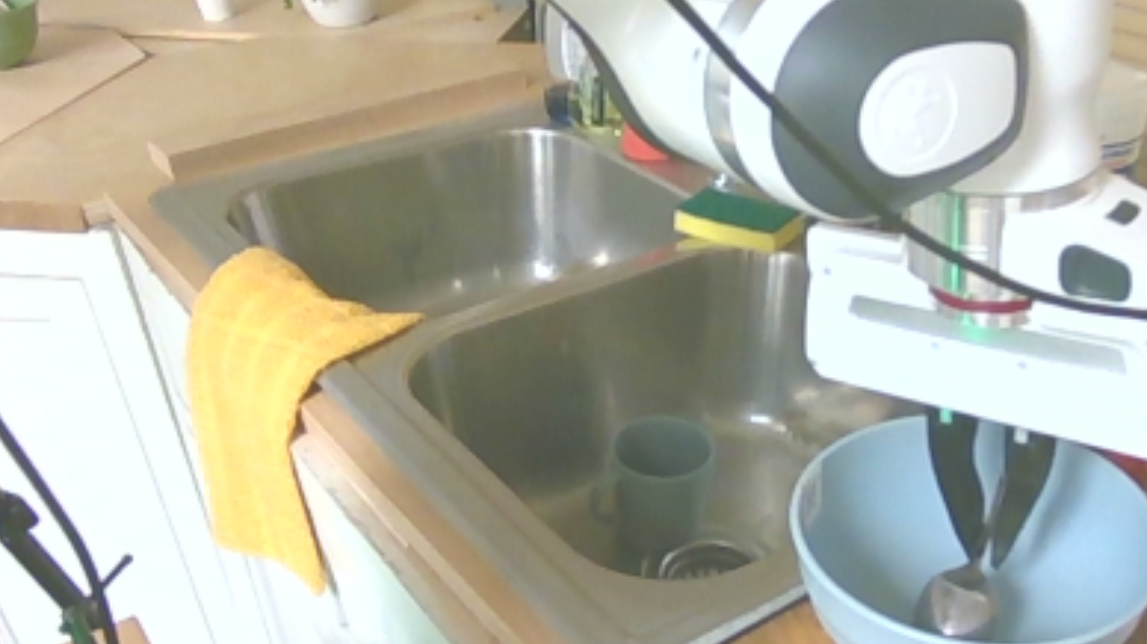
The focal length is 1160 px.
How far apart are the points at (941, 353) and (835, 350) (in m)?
0.062
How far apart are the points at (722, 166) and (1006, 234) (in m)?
0.122
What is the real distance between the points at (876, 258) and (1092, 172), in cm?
11.0
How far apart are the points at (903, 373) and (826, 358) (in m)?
0.045
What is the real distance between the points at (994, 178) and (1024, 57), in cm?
5.7
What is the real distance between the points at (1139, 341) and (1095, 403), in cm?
4.1
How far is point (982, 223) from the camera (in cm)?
48.6
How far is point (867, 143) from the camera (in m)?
0.410
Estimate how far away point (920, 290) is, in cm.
55.1
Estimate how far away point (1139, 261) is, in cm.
46.9
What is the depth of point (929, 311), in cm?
55.7
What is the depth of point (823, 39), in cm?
39.6
